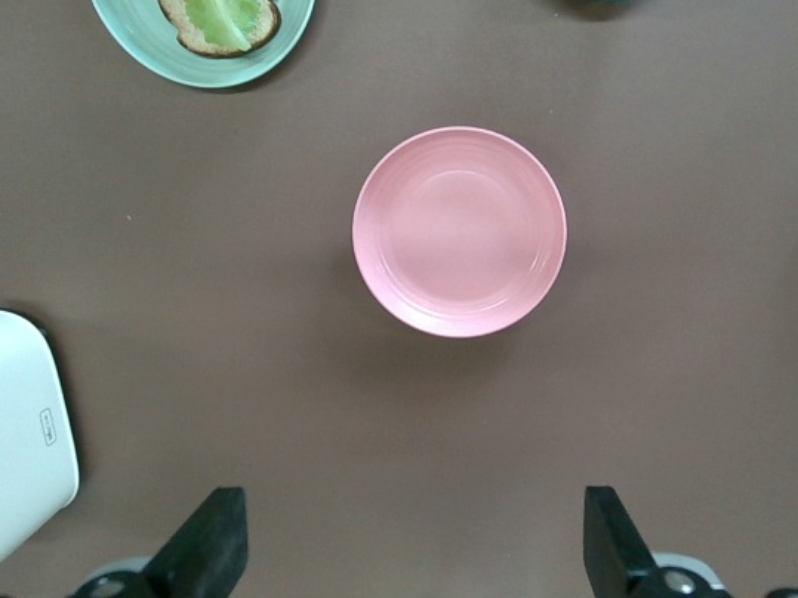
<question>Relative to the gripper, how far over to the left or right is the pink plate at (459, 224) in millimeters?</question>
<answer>16 to the right</answer>
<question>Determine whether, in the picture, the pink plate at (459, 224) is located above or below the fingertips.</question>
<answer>above</answer>
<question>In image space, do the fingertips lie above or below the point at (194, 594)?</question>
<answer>above</answer>
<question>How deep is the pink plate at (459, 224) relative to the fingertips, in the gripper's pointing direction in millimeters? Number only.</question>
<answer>398</answer>
